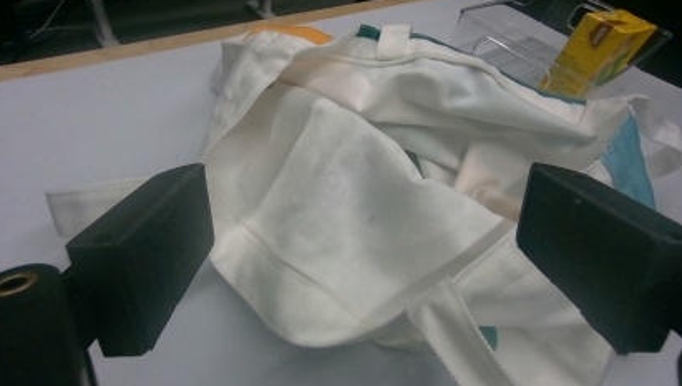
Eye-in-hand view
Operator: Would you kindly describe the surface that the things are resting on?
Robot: They are resting on a smooth, pale tabletop.
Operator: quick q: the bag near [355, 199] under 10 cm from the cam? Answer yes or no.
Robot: No.
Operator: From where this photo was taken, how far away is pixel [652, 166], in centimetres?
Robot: 31.8 cm.
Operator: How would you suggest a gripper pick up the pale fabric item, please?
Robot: Pinch a strap and lift gently.
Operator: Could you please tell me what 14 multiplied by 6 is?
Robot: 14 multiplied by 6 is 84.
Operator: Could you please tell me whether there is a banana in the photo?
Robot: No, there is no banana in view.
